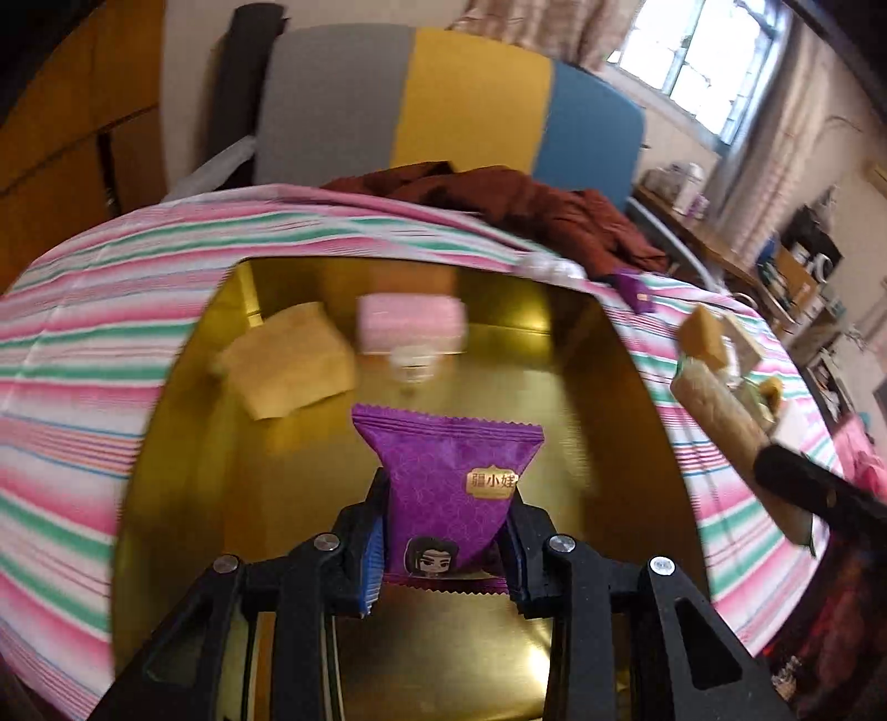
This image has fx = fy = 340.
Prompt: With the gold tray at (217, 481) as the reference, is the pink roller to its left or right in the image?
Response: right

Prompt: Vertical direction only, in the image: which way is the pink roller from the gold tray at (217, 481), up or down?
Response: up

